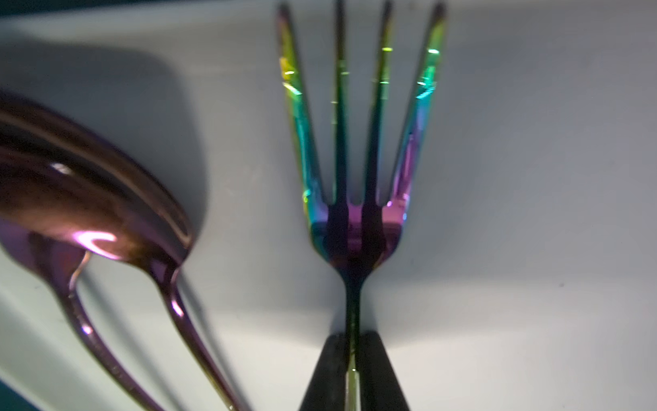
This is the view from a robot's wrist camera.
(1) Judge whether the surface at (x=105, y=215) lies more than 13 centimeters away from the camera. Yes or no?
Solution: no
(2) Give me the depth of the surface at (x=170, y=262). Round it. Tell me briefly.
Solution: I'd say 8 centimeters.
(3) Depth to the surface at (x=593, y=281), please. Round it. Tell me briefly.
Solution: 7 centimeters, roughly.
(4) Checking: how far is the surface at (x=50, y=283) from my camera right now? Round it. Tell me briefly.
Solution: The surface at (x=50, y=283) sits about 8 centimeters away.
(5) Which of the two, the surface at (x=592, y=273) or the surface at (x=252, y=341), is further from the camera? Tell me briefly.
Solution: The farther one is the surface at (x=252, y=341).
